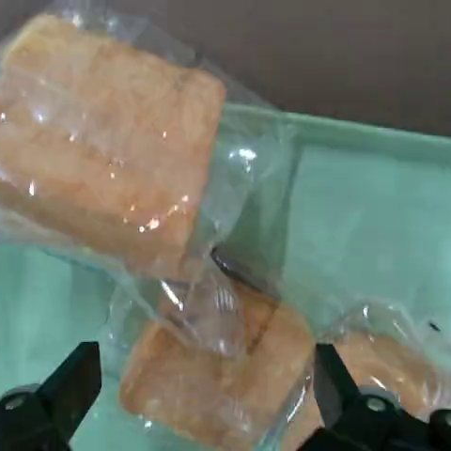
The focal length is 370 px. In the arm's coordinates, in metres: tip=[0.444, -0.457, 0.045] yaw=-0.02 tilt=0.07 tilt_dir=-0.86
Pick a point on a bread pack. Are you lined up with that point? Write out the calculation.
Bread pack: pixel (217, 376)
Spot straight below the gripper: (209, 344)
Offset right in the image ≈ 0.003 m
Offset up in the image ≈ -0.014 m
Image right, in the arm's axes = (cos(yaw), sin(yaw)) = (cos(-0.02), sin(-0.02)) = (1.000, -0.020)
Image up, in the arm's axes = (-sin(yaw), cos(yaw)) = (0.020, 1.000)
Move = offset right × image right + offset up × image up = 0.003 × (1.000, -0.020) + (-0.014) × (0.020, 1.000) = (0.003, -0.014) m
New position = tip + move = (0.444, -0.457) + (0.003, -0.014) = (0.447, -0.471) m
Length of the move = √(0.003² + (-0.014)²) = 0.014 m
Lined up (within 0.02 m)? 0.014 < 0.02, so yes
